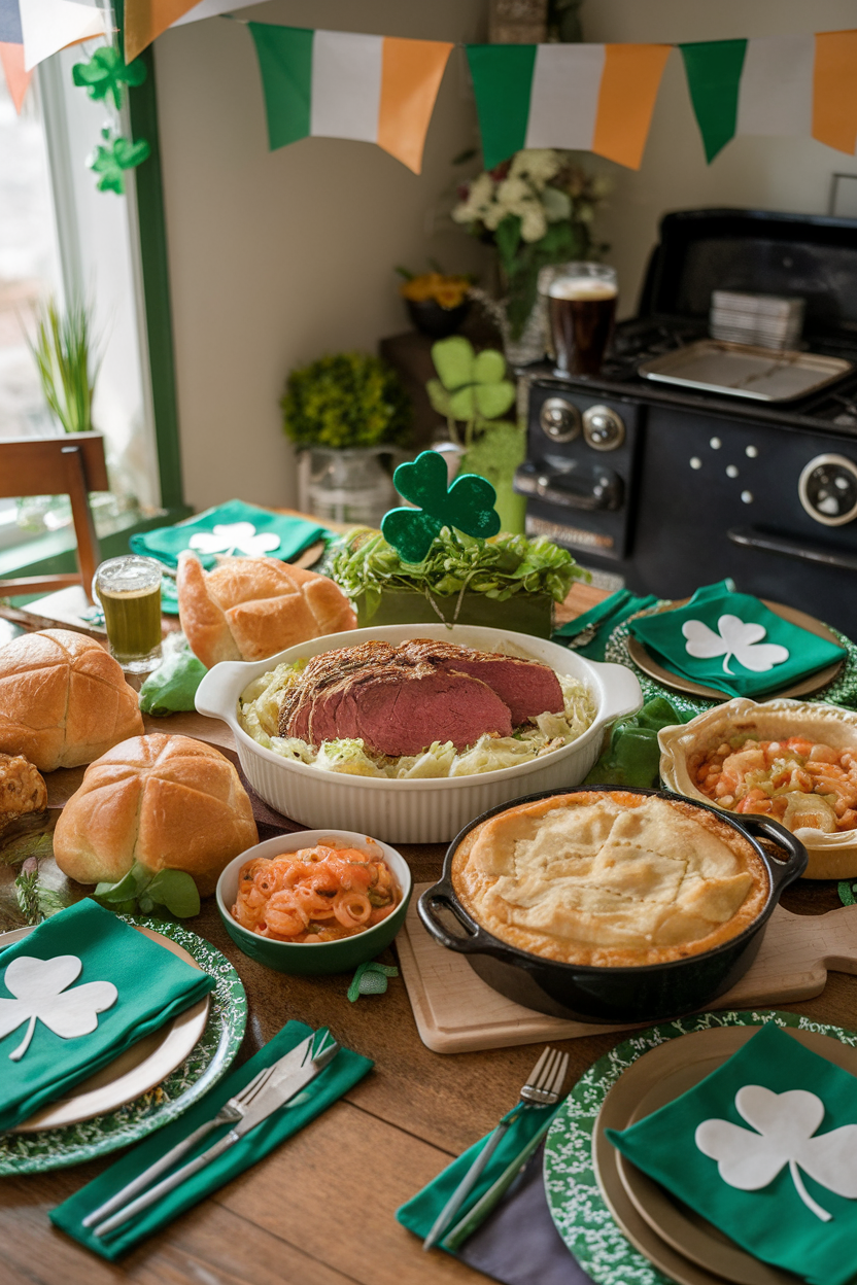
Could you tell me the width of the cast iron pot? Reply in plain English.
Maybe 0.218 metres.
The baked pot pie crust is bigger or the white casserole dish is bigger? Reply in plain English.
The white casserole dish is bigger.
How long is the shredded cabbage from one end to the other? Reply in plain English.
0.276 metres or so.
